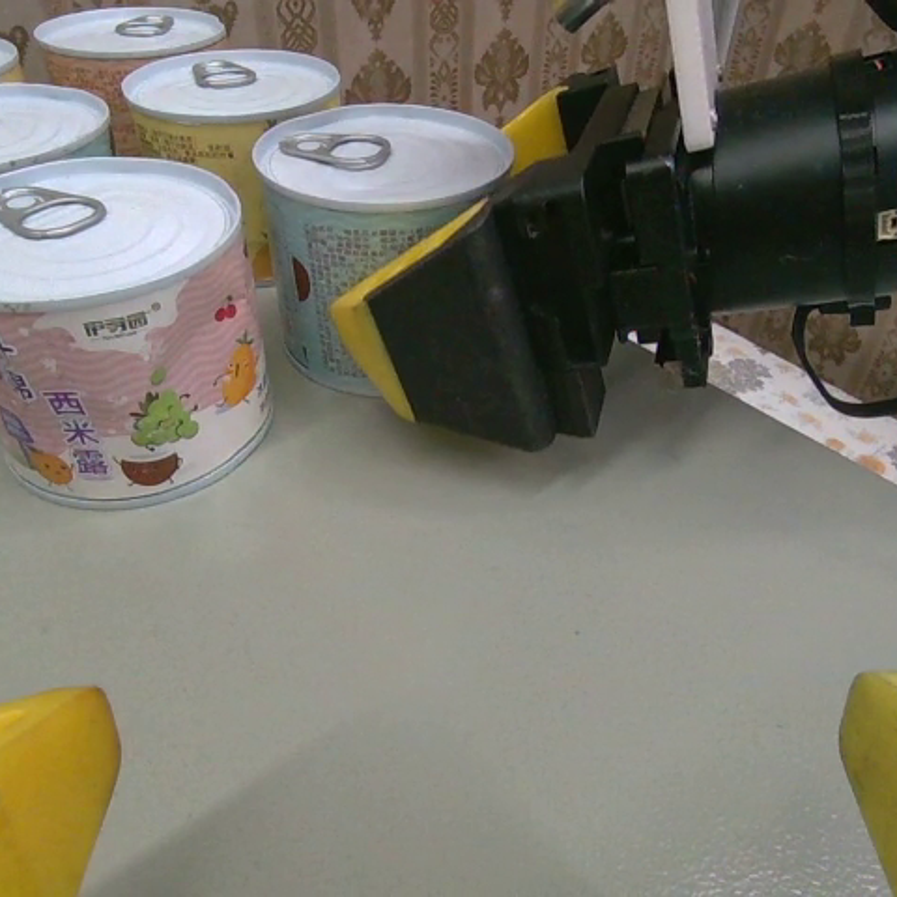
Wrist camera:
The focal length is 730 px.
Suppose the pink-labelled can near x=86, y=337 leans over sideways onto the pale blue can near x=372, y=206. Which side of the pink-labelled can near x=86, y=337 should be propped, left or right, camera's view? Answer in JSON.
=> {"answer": "right"}
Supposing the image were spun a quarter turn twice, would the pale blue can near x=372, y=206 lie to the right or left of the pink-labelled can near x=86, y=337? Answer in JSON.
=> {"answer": "left"}
